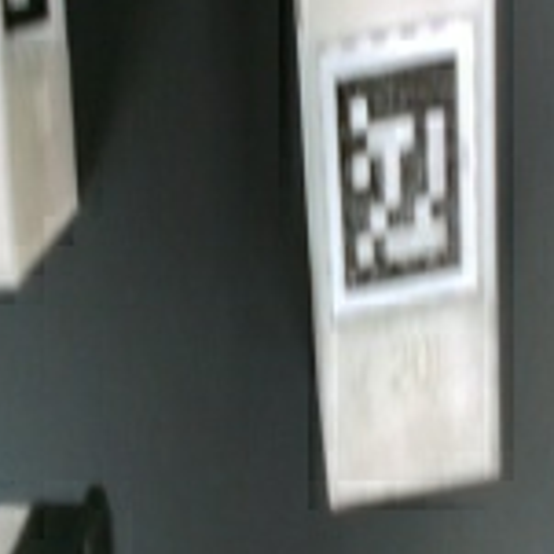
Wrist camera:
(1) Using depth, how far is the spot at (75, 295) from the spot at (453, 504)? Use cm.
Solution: approx. 9.0 centimeters
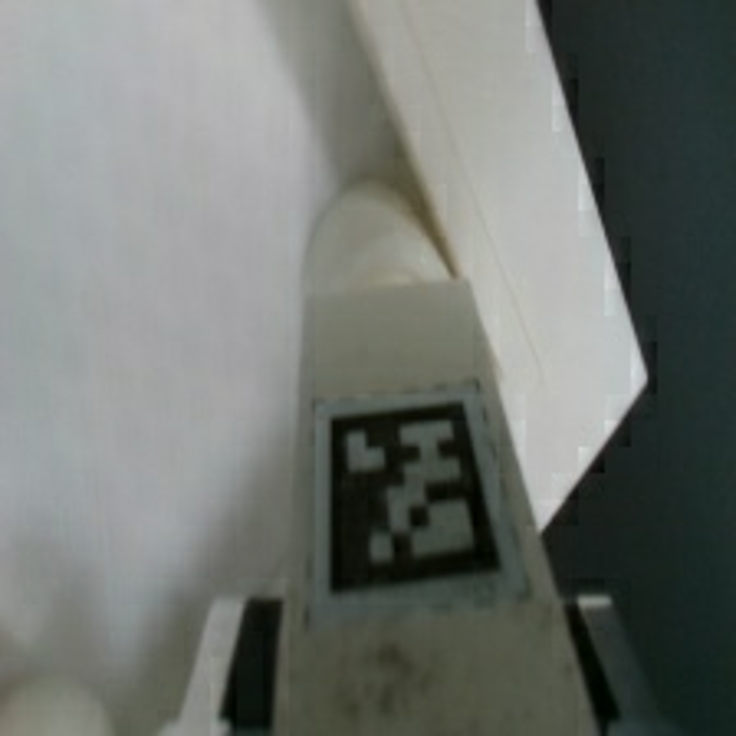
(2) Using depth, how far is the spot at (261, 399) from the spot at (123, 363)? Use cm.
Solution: approx. 3.3 centimeters
